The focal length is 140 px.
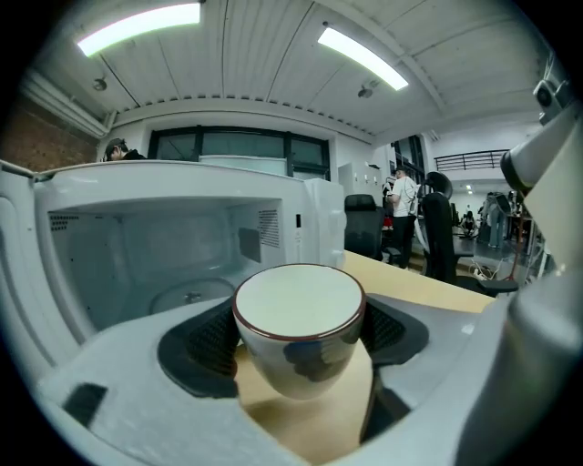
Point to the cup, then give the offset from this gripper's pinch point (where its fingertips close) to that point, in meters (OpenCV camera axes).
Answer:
[299, 315], offset (-0.005, 0.006, -0.021)

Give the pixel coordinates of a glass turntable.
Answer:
(187,296)

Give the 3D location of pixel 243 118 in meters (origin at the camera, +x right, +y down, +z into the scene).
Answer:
(-0.868, -1.952, 1.881)

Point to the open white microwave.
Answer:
(154, 263)

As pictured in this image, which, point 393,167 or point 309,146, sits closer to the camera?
point 309,146

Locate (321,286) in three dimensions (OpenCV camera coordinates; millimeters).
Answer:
(22, 45, 110)

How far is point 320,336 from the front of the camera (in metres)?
0.072

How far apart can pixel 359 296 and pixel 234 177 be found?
0.573 ft

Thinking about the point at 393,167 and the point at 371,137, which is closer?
the point at 371,137

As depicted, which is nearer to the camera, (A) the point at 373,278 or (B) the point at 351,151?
(A) the point at 373,278

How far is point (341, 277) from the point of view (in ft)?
0.378

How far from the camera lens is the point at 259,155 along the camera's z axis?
237.1 cm

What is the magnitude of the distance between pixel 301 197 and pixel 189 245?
0.340 metres

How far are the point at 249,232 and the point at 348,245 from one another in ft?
4.073

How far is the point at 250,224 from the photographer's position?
11.39 inches

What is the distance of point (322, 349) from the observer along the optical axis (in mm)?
73

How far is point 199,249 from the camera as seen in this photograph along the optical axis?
0.353 m

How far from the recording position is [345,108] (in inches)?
75.35

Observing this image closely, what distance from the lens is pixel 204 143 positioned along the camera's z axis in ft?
6.504

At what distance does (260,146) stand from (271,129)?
1.355 feet
